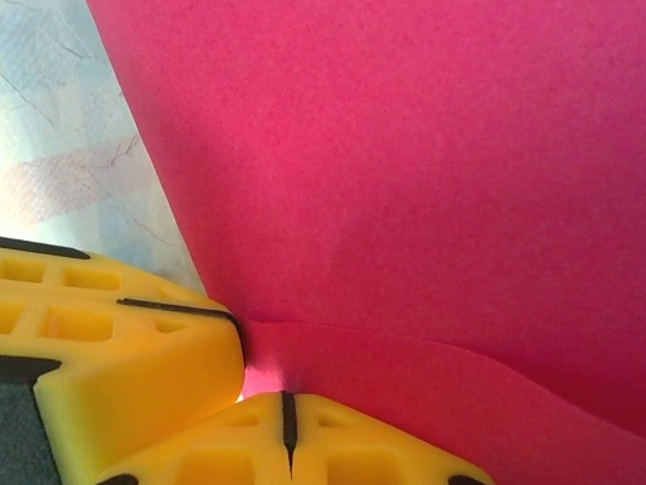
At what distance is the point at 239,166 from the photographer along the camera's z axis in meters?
0.078

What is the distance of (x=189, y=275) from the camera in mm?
103

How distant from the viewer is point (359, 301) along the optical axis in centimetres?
7.3

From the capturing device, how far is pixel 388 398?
7.5 cm

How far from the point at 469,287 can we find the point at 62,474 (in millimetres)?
58

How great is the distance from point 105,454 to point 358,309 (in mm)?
40

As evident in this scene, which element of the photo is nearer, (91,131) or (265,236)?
(265,236)

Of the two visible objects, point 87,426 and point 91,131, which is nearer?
point 87,426

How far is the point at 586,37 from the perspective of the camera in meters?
0.045

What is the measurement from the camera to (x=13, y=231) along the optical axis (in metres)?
0.173

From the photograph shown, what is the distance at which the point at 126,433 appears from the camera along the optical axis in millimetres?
68

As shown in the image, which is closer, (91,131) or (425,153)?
(425,153)

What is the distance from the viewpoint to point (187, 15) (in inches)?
2.89

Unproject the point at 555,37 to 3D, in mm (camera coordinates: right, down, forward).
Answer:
(21, -19, 46)

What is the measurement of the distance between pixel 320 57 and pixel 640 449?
0.056 meters

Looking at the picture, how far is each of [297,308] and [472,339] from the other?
3.0 cm

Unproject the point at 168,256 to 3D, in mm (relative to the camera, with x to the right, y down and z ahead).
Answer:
(-34, 3, 106)

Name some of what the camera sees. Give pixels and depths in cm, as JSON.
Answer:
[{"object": "paper", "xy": [431, 146], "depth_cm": 5.7}]
